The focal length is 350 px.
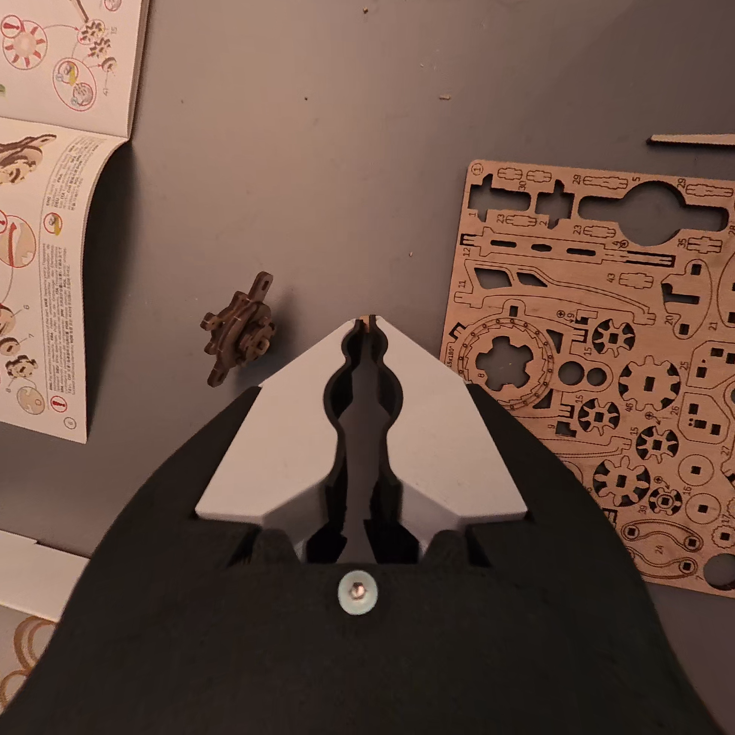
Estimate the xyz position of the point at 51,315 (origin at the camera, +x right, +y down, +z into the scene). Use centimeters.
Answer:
(-14.3, -2.4, 15.7)

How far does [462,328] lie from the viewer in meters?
0.147

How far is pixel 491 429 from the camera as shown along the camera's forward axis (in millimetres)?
83

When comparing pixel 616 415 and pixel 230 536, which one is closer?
pixel 230 536

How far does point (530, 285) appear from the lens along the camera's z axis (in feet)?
0.466

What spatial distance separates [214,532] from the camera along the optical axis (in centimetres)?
6.4

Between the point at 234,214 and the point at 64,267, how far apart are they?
0.077m

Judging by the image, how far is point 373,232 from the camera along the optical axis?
0.149 m

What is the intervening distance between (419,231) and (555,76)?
8.0 centimetres

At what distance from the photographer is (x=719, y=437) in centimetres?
14.1

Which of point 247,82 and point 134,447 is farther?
point 134,447

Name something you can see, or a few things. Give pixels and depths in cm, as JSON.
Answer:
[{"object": "laser-cut plywood sheet", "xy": [625, 368], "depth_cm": 14.2}, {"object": "thin wooden stick", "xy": [714, 139], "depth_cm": 12.8}, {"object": "instruction booklet", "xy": [24, 190], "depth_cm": 14.6}]

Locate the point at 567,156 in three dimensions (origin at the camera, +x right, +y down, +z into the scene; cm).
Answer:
(8.2, -8.6, 13.6)

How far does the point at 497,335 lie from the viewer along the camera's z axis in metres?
0.146

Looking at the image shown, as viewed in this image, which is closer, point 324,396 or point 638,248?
point 324,396

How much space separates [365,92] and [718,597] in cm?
26.1

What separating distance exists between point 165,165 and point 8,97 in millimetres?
83

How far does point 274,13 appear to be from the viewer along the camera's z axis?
14.2cm
